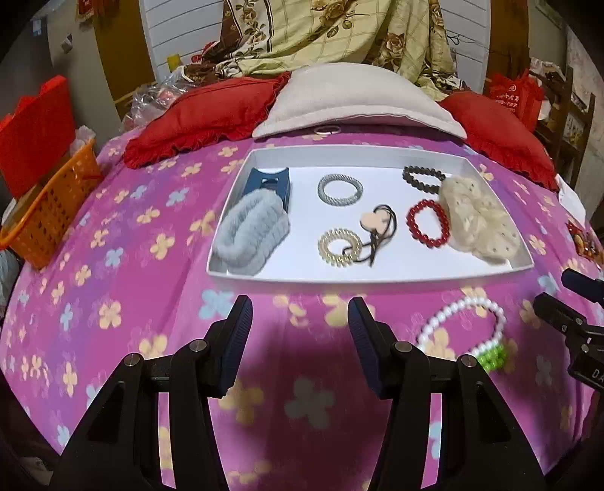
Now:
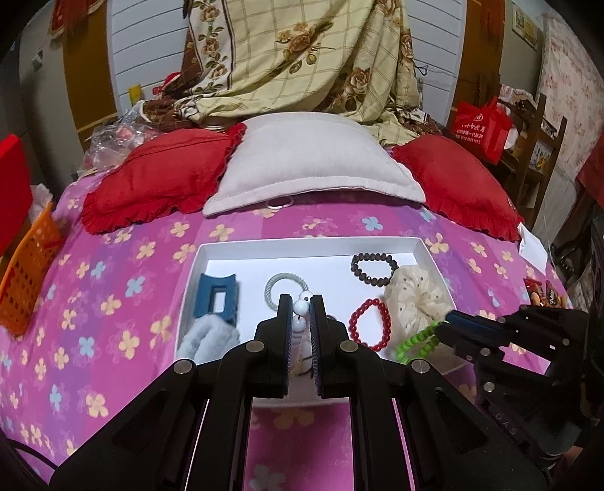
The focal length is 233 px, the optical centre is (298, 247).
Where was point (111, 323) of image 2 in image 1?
[146, 230]
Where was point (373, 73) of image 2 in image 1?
[407, 39]
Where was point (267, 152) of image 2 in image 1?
[314, 85]
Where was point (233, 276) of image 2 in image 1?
[286, 171]
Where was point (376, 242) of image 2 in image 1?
[425, 157]
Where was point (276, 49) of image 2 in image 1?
[312, 16]
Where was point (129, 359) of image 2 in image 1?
[160, 259]
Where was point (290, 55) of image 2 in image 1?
[327, 21]
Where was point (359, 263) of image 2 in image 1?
[410, 173]
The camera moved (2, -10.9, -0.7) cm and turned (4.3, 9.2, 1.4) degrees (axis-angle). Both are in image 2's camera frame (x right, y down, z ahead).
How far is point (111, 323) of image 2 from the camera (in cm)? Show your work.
In image 1: (146, 230)
Lens distortion: too large to triangulate
Depth ~ 24.4 cm
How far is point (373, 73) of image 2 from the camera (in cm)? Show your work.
In image 1: (407, 39)
Lens distortion: too large to triangulate
Depth ~ 71.5 cm
